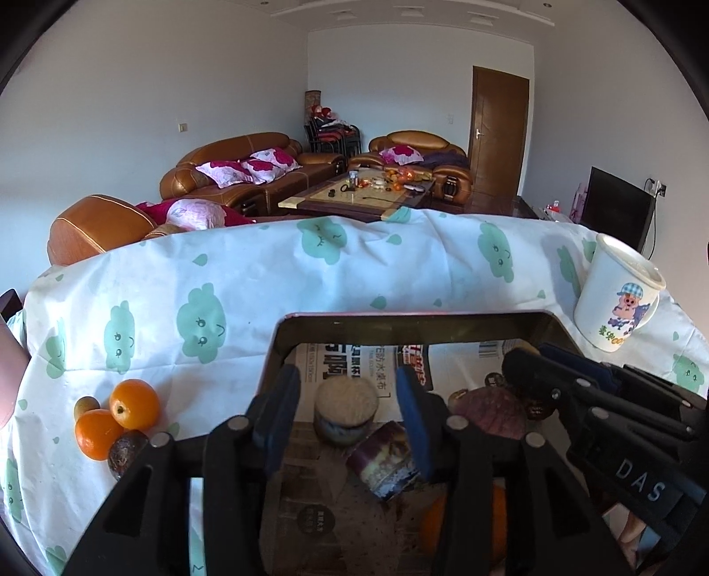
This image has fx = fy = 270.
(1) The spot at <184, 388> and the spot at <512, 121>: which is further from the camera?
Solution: The spot at <512, 121>.
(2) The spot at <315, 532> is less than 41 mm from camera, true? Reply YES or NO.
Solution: NO.
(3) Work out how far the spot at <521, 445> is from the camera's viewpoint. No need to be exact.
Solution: 60 mm.
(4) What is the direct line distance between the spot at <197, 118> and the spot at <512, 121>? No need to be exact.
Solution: 4172 mm.
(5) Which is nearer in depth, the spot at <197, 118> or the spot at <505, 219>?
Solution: The spot at <505, 219>.
